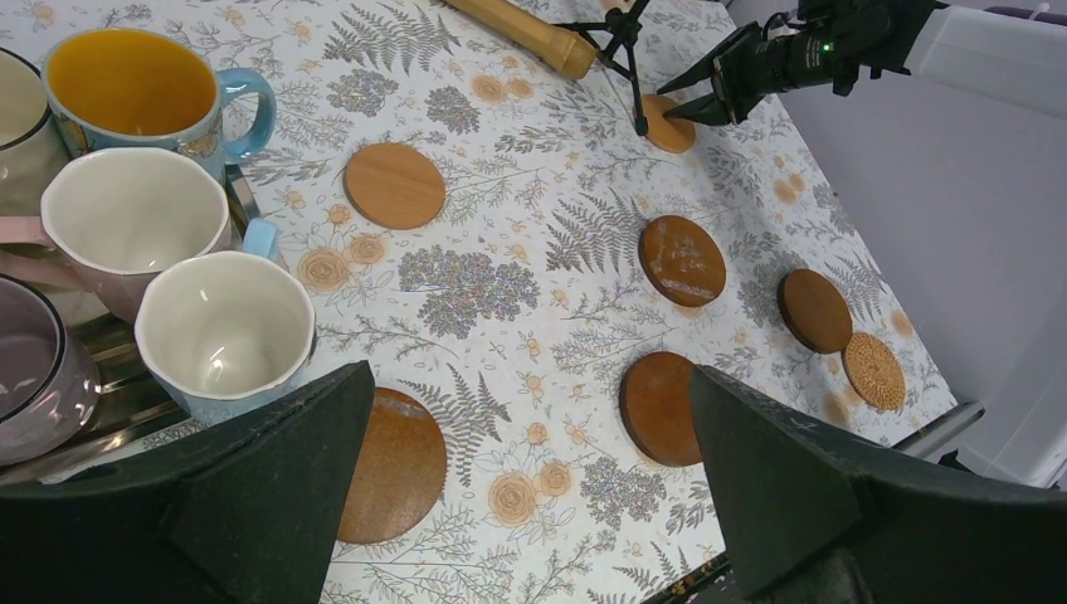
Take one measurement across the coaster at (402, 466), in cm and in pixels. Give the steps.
Actual span: about 9.8 cm
Edges: (381, 540), (418, 403)
Apparent span = sqrt((418 - 381)^2 + (540 - 403)^2) = 142 px
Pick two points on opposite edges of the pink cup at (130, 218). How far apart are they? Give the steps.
Actual span: about 11.6 cm
Edges: (47, 283), (198, 166)
Apparent span = sqrt((198 - 47)^2 + (283 - 166)^2) = 191 px
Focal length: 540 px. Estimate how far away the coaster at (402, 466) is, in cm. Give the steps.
Distance = focal length * actual span / apparent span = 540 * 9.8 / 142 = 37.3 cm
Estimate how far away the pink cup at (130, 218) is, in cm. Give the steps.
Distance = focal length * actual span / apparent span = 540 * 11.6 / 191 = 32.8 cm
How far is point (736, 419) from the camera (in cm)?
11.4
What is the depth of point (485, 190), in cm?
53.5
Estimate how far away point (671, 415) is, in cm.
50.5
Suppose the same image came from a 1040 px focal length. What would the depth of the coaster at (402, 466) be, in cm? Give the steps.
Distance = focal length * actual span / apparent span = 1040 * 9.8 / 142 = 71.8 cm
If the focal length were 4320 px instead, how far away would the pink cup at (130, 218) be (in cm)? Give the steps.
Distance = focal length * actual span / apparent span = 4320 * 11.6 / 191 = 262.4 cm
